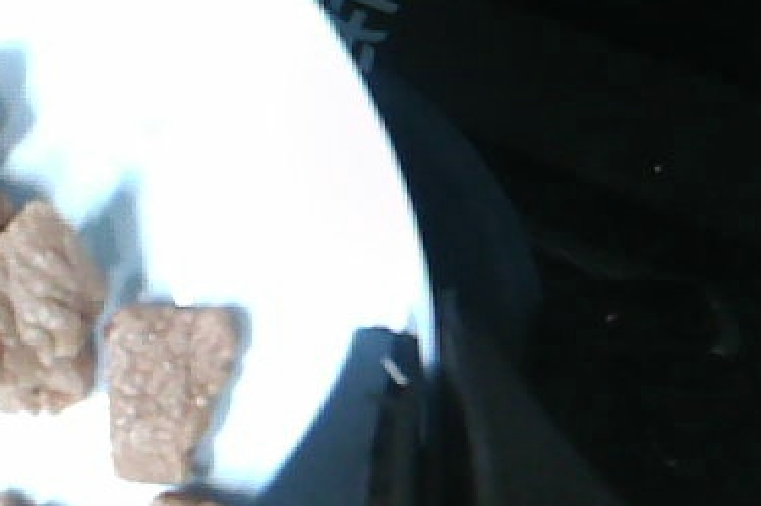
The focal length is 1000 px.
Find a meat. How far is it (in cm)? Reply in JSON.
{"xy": [171, 352], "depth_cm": 15.1}
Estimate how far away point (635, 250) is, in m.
0.181
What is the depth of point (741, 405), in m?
0.172
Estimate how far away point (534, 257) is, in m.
0.183
